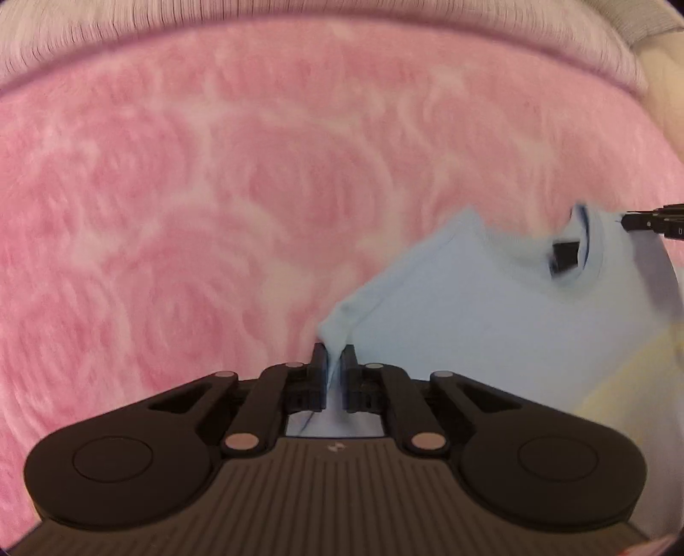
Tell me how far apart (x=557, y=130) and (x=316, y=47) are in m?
0.332

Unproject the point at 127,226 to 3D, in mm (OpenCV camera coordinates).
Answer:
(-148, -33, 189)

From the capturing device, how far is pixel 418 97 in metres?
0.285

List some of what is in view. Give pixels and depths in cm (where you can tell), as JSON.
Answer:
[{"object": "light blue T-shirt", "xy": [492, 308], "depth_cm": 18.6}, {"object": "grey-white ribbed fabric band", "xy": [296, 5]}]

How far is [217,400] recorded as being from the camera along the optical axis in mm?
77

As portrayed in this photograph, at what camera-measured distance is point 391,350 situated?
16.8 cm

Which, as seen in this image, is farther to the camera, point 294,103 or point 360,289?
point 294,103

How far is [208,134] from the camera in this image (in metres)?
0.229

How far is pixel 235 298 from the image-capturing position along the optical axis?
0.596 feet

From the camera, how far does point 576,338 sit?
187 millimetres

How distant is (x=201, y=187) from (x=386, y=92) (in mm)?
201

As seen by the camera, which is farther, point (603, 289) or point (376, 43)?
point (376, 43)

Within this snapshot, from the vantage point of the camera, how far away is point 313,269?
7.72 inches

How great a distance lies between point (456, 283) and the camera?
0.618ft

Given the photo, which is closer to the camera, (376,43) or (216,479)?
(216,479)

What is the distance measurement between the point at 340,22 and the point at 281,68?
0.162m

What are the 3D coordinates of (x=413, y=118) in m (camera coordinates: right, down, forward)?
(0.073, -0.145, 0.268)

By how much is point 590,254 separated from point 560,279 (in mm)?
68
